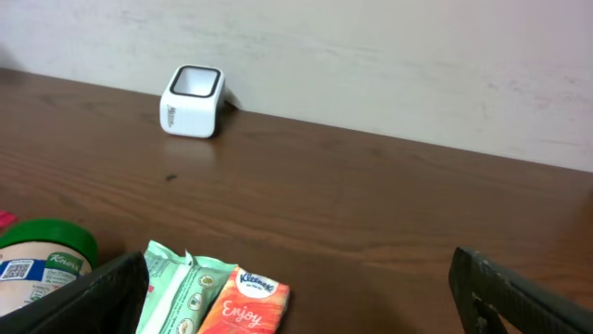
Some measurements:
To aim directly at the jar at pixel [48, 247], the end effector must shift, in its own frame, down.
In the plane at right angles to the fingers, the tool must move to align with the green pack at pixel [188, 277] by 0.085m left and 0.110m down.
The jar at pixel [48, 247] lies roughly 0.207m from the fingertips.
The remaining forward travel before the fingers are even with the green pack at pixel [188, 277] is 0.108m.
